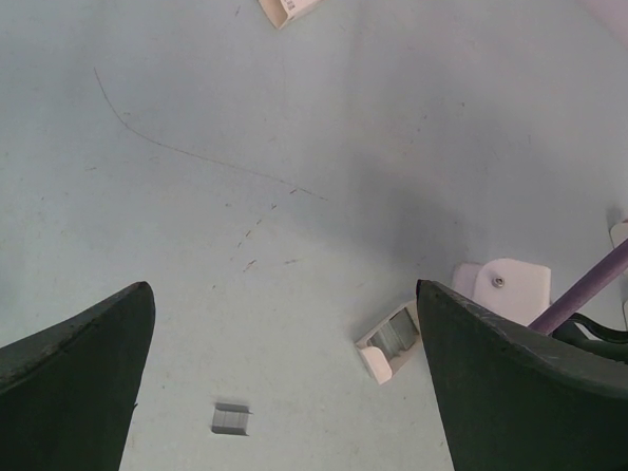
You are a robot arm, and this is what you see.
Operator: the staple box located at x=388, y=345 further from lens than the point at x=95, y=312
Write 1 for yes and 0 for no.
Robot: 1
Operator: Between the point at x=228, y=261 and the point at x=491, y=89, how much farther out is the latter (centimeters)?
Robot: 18.3
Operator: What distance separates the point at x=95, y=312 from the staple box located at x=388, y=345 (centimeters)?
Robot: 25.6
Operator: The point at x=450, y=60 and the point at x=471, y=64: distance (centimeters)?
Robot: 3.2
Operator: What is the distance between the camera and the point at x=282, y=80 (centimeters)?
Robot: 31.6
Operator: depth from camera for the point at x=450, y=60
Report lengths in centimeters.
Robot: 42.6
